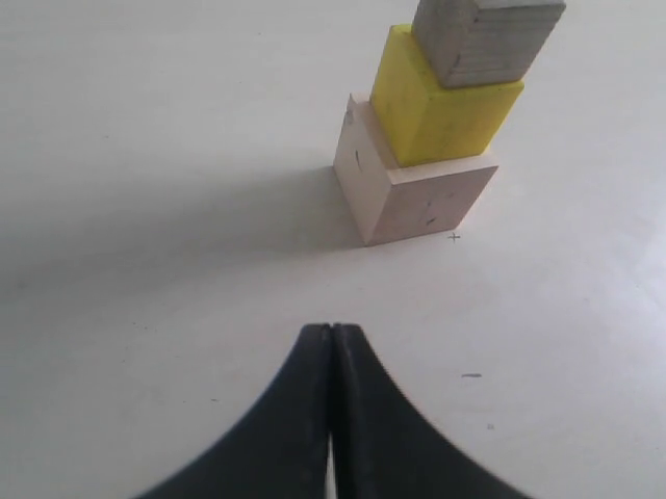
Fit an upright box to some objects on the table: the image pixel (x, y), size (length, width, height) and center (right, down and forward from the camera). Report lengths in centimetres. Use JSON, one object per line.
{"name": "light pink wooden block", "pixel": [388, 202], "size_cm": [10.6, 5.5, 7.9], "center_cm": [4.2, -4.1, 35.9]}

